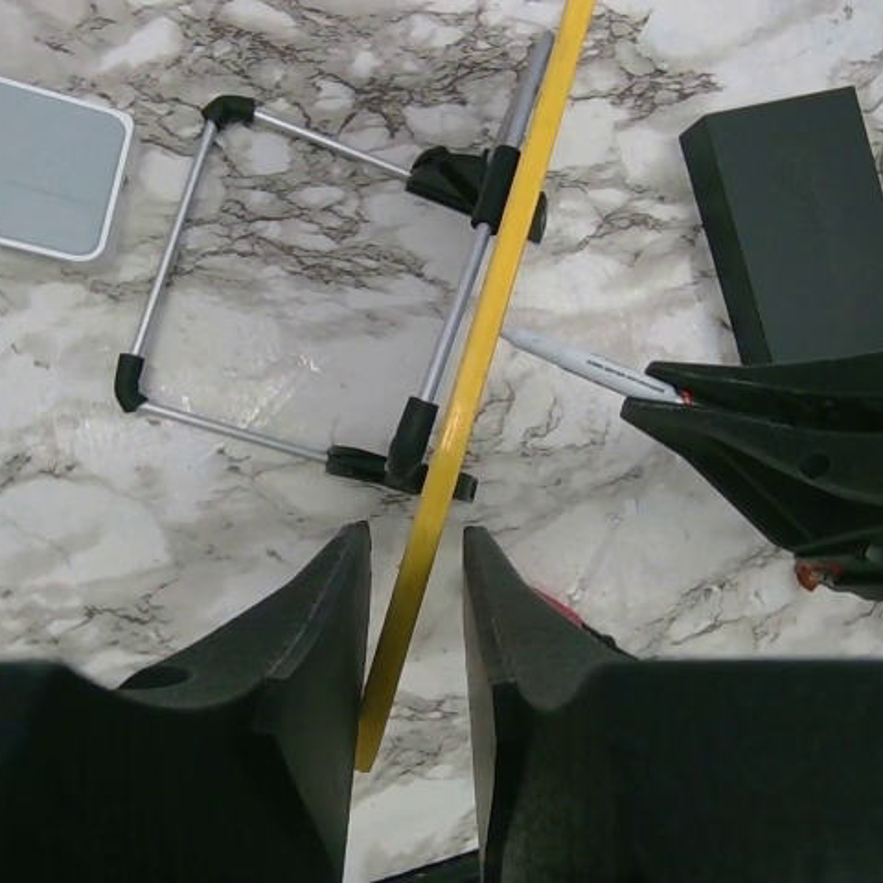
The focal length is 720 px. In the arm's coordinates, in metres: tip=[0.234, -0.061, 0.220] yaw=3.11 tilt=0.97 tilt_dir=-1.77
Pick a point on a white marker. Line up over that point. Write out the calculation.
White marker: at (587, 366)
Where the gripper would land: (416, 541)
Error right in the image ~ 0.085 m
Error up in the image ~ 0.059 m
Image right, in the arm's axes = (cos(yaw), sin(yaw)) = (cos(3.11), sin(3.11)) = (-1.000, 0.032)
Image up, in the arm's axes = (-sin(yaw), cos(yaw)) = (-0.032, -1.000)
Move = error right * image right + error up * image up = 0.085 * (-1.000, 0.032) + 0.059 * (-0.032, -1.000) = (-0.087, -0.056) m
Target = tip + move = (0.234, -0.061) + (-0.087, -0.056) = (0.147, -0.117) m
Length of the move = sqrt((-0.087)**2 + (-0.056)**2) = 0.103 m
Lined up to begin with (within 0.02 m)? 0.103 >= 0.02, so no
